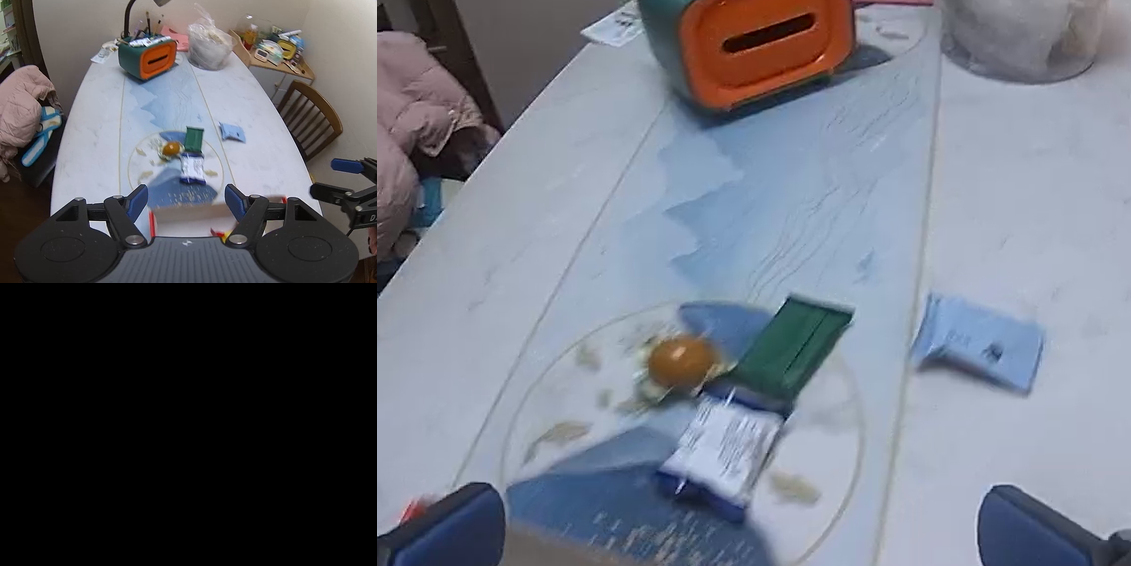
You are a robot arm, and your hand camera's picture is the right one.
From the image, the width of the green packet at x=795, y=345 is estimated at 51 millimetres.
